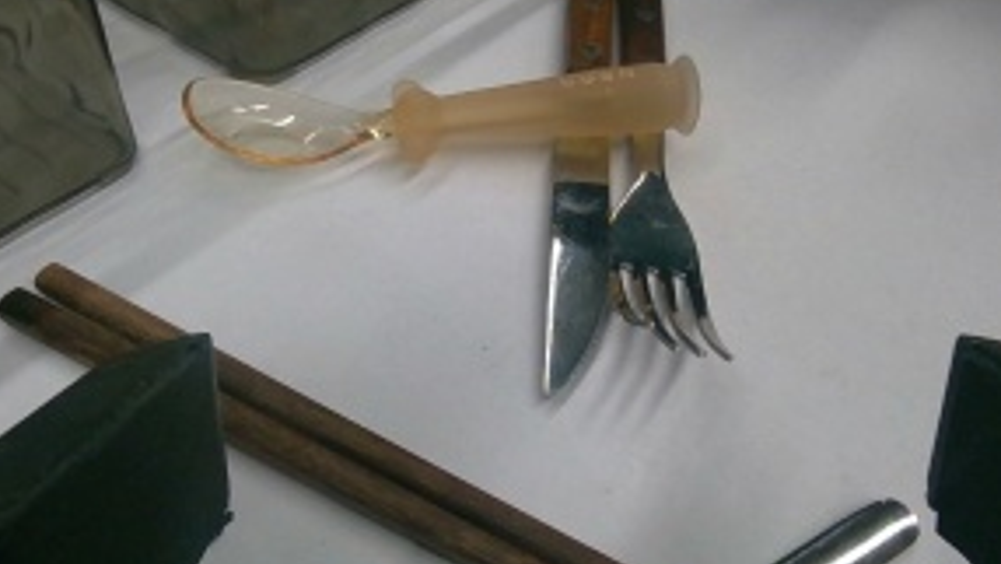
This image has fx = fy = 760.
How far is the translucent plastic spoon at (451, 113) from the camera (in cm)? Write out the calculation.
Real size ~ 12.9 cm
Endpoints: (195, 125), (698, 103)
Size in the image = sqrt((698 - 195)**2 + (125 - 103)**2) = 503 px
Depth = focal length * real size / size in the image = 760 * 12.9 / 503 = 19.5 cm
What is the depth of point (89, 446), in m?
0.07
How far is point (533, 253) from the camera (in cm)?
18.3
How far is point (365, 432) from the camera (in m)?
0.14
